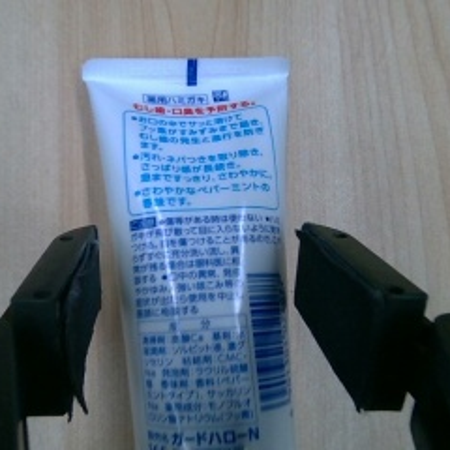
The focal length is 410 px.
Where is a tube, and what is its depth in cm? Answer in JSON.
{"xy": [201, 233], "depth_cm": 10.8}
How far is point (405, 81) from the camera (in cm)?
13.4
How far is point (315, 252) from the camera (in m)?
0.088
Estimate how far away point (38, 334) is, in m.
0.067
